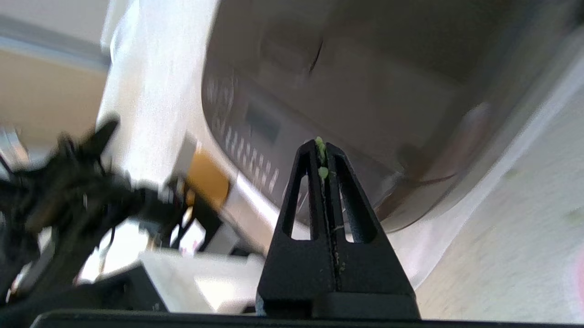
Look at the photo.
farther from lens, the cooker at column 365, row 91 or the surface at column 128, row 82: The surface at column 128, row 82
the surface at column 116, row 76 distance to camera: 0.959 m
depth excess of the surface at column 193, row 114 over the surface at column 406, row 200: 0.486 m
Distance (the cooker at column 365, row 91, the surface at column 371, row 190): 0.057 m
measured distance the surface at column 406, row 200 to the surface at column 128, row 82: 0.959 m
the surface at column 310, row 60 depth from viewpoint: 0.195 m
range to the surface at column 433, row 191: 0.173 m
